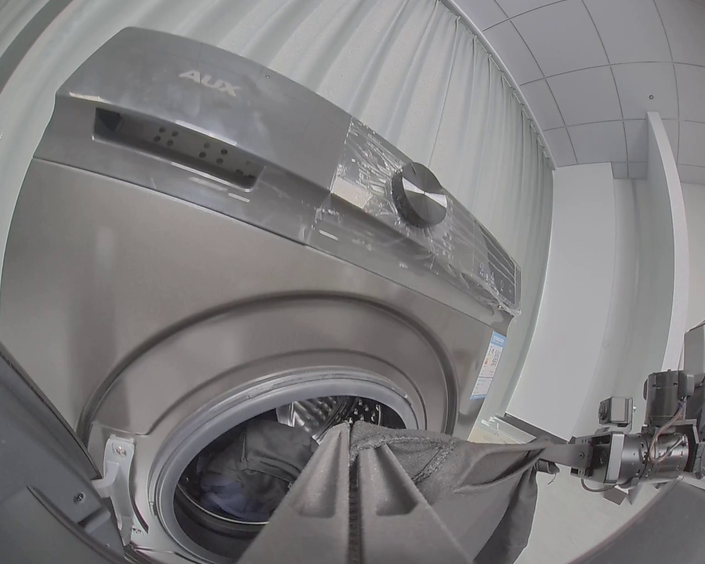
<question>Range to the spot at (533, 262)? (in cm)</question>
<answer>About 180.0 cm.</answer>
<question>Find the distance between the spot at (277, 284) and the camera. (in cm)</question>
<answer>About 15.4 cm.</answer>
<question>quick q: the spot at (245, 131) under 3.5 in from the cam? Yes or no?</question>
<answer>No.</answer>
